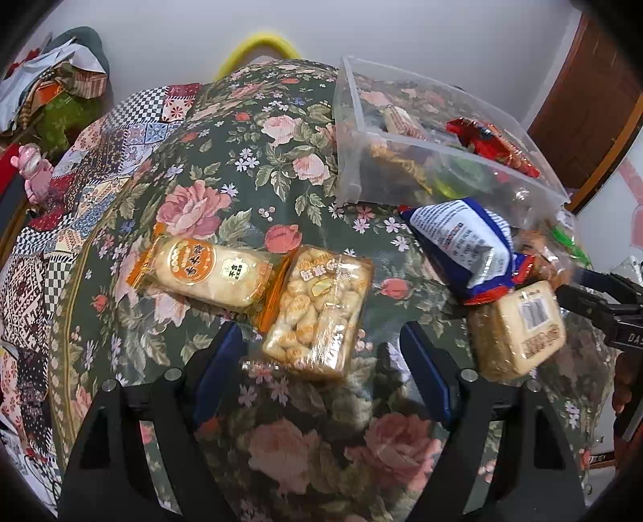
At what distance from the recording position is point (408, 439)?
0.368ft

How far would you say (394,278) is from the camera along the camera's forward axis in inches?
6.58

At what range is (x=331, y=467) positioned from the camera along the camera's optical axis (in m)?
0.104

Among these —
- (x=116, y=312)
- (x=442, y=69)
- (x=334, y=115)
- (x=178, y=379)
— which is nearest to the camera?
(x=178, y=379)

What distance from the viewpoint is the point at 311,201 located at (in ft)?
0.626

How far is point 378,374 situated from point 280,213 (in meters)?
0.135

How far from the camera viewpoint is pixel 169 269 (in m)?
0.130

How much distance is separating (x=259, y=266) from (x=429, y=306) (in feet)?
0.376

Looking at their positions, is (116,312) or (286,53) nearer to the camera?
(116,312)

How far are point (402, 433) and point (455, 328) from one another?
0.079 metres

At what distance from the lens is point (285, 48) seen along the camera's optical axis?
90.5cm

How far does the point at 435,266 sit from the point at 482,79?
188.0 cm

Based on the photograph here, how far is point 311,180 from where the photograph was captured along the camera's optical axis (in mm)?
199

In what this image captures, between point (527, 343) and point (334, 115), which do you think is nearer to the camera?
point (527, 343)

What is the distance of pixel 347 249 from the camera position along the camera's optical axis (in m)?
0.177

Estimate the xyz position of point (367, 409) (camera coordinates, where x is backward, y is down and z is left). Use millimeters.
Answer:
(-124, 88, -27)

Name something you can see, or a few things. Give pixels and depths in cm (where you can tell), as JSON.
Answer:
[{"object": "pink toy", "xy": [34, 169]}, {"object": "orange rice-cracker pack", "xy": [205, 269], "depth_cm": 13.5}, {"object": "cream cake pack", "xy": [519, 329], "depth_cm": 11.1}, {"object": "yellow hoop", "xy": [257, 44]}, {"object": "clear plastic bin", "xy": [364, 133]}, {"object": "biscuit pack", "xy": [318, 313], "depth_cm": 12.6}]

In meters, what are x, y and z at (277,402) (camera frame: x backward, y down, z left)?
(-0.123, 0.082, 0.026)
